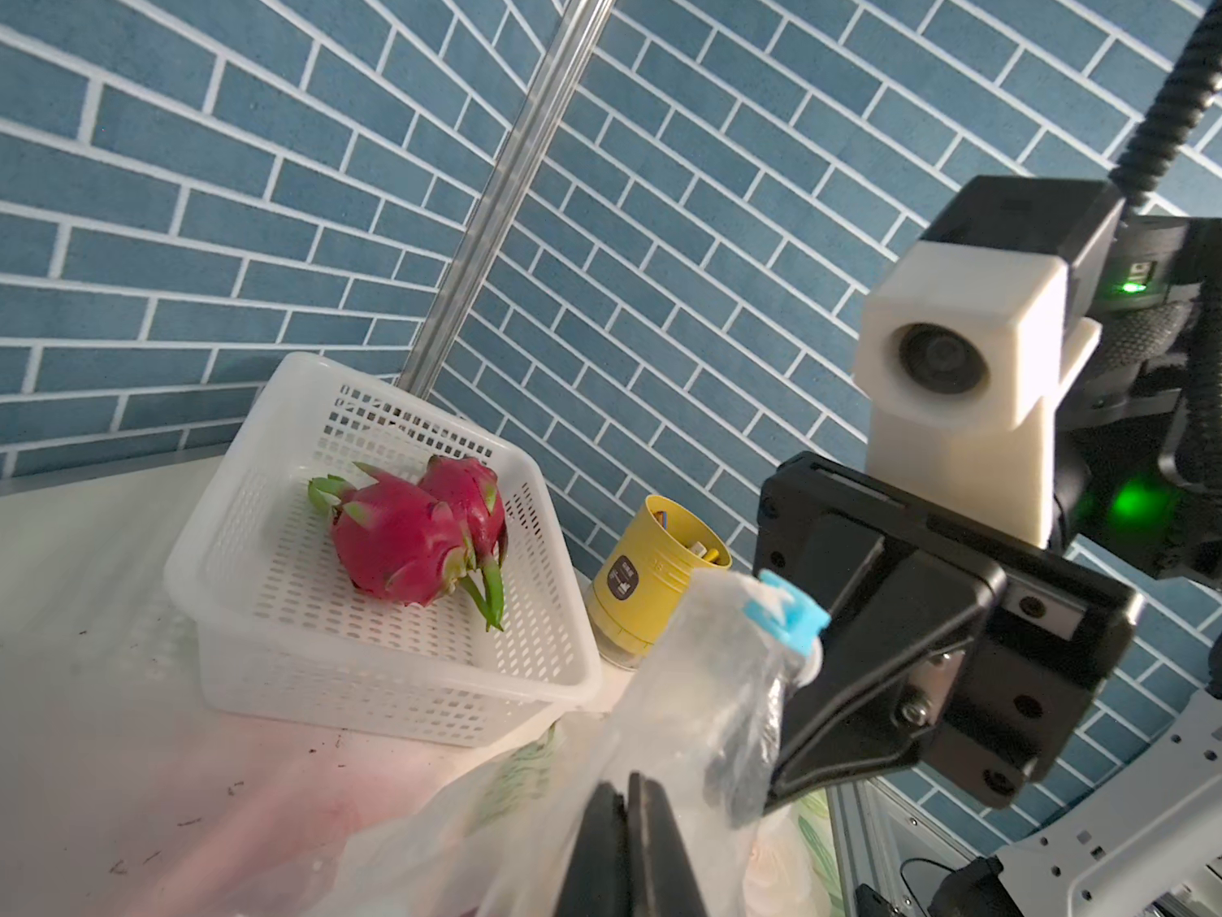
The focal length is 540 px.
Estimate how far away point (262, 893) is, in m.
0.277
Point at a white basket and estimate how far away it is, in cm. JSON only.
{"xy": [314, 655], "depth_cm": 27.8}
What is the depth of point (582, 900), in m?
0.066
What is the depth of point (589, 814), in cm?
8.4
